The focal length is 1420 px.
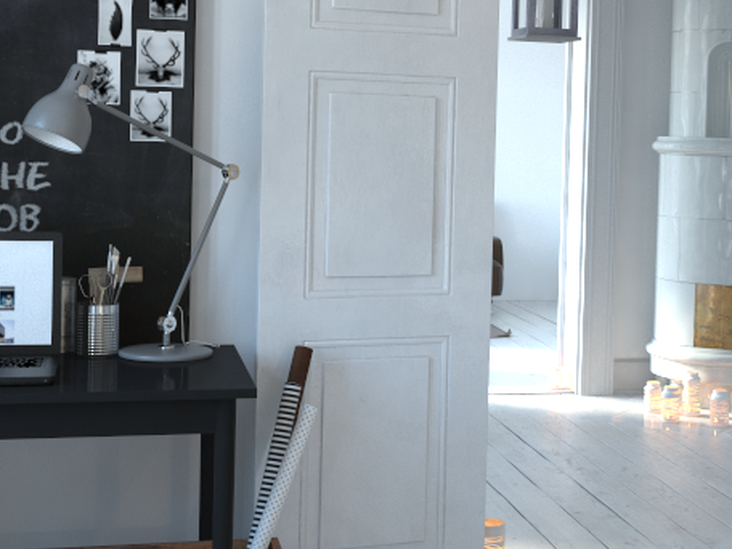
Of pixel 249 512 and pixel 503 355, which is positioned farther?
pixel 503 355

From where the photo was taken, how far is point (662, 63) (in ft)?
23.8

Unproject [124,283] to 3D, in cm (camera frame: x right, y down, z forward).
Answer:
(-63, 2, 385)

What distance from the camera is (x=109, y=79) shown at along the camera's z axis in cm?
379

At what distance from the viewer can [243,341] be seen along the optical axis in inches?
157

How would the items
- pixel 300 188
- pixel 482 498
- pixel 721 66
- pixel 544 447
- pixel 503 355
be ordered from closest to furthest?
pixel 300 188, pixel 482 498, pixel 544 447, pixel 721 66, pixel 503 355

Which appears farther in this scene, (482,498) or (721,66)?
(721,66)

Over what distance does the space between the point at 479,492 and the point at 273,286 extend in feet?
2.78

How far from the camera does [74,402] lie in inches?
124

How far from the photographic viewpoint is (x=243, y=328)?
397 centimetres

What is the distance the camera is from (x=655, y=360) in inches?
280

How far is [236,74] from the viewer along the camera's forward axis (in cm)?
390

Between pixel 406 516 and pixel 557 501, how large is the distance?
1.36m

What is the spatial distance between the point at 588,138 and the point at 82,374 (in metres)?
4.31

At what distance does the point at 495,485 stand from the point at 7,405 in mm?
2653

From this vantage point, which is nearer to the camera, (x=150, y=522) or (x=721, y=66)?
(x=150, y=522)

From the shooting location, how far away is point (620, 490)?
537 centimetres

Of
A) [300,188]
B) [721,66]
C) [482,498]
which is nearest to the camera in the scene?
[300,188]

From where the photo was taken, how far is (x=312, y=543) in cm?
392

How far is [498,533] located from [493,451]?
5.80ft

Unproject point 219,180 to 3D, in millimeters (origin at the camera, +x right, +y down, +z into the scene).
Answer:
(-395, -257, 3921)

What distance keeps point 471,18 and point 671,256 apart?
132 inches

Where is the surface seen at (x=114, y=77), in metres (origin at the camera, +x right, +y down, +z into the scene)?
(-0.65, -0.52, 3.79)
